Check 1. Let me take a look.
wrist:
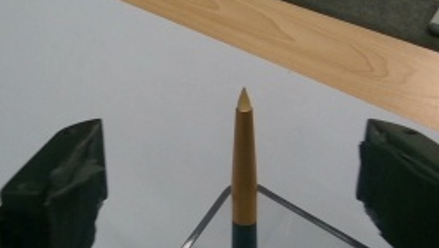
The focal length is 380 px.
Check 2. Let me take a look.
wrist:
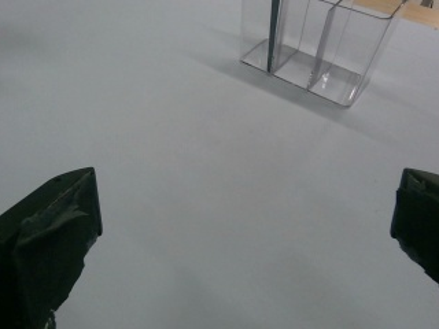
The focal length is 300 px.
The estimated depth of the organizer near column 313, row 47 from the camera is 26 centimeters.
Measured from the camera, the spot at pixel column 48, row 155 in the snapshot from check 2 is 25 centimeters away.
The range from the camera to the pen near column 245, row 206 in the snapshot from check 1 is 11 centimeters.
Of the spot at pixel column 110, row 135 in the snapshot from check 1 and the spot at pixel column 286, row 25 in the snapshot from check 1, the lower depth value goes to the spot at pixel column 110, row 135 in the snapshot from check 1.
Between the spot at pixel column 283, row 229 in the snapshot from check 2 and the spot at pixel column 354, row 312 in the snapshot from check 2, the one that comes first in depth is the spot at pixel column 354, row 312 in the snapshot from check 2.
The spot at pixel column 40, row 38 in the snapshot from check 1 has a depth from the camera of 32 centimeters.
